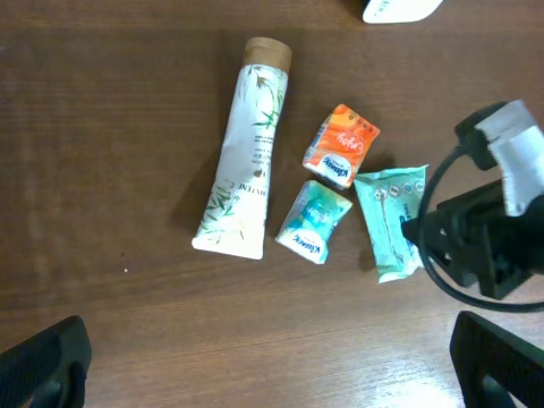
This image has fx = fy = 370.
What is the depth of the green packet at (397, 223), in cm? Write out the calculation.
True size ≈ 11.6 cm
Edge pixels: (389, 169), (406, 276)
Size in pixels = sqrt((406 - 389)^2 + (276 - 169)^2) = 108 px
Distance = focal length * true size / size in pixels = 370 * 11.6 / 108 = 39.7 cm
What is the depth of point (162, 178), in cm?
36.9
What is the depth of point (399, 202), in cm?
38.3
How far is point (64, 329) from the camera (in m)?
0.086
